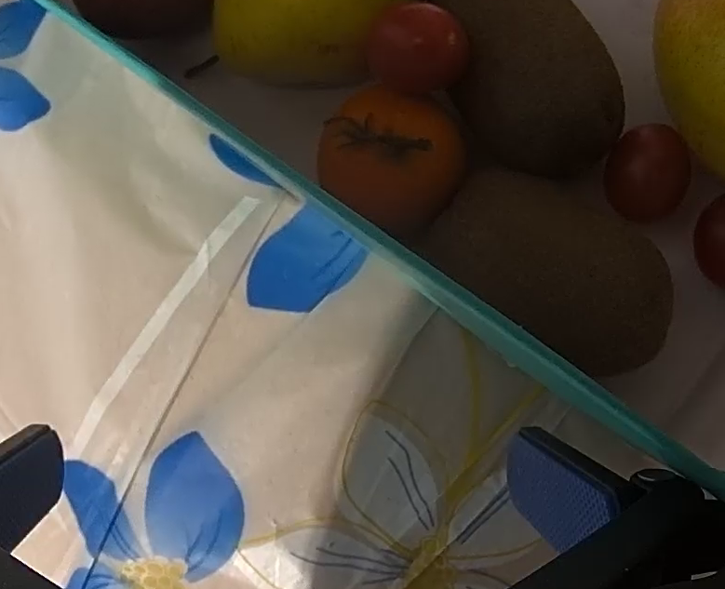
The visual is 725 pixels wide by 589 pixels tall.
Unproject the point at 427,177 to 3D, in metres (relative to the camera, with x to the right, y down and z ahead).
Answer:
(0.017, -0.030, 0.177)

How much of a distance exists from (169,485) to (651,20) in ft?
0.72

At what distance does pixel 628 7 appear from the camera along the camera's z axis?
0.666 feet

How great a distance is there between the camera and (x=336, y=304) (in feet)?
0.71

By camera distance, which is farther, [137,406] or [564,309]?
[137,406]

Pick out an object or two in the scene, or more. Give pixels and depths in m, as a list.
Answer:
- flowered worktop [188, 320]: 0.226 m

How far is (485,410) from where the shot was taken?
0.658 ft

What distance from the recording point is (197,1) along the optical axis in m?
0.20

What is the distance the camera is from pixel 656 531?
8.1cm

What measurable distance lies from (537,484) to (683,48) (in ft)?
0.37

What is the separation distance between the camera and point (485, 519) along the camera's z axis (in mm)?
196

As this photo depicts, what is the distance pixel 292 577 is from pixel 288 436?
0.05 meters

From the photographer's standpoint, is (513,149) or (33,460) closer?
(33,460)

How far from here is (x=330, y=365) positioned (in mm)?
213

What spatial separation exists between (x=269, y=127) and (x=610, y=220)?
0.11m

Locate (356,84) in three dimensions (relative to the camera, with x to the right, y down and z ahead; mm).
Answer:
(-1, -63, 202)

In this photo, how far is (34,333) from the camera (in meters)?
0.24

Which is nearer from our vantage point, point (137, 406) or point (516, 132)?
point (516, 132)
